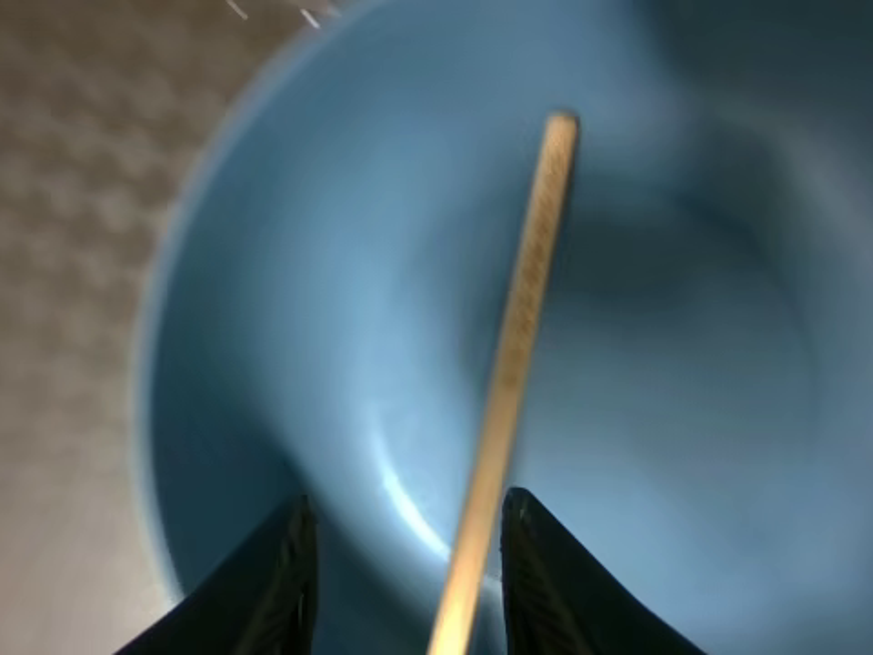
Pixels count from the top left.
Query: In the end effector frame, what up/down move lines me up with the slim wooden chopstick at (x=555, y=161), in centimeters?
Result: 4.6 up
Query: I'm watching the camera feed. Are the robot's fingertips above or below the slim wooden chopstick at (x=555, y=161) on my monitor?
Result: below
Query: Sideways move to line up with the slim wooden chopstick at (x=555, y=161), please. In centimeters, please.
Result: 4.2 right
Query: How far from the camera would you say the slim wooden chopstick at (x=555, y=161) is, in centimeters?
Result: 15.4
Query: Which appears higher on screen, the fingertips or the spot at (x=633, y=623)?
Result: the fingertips
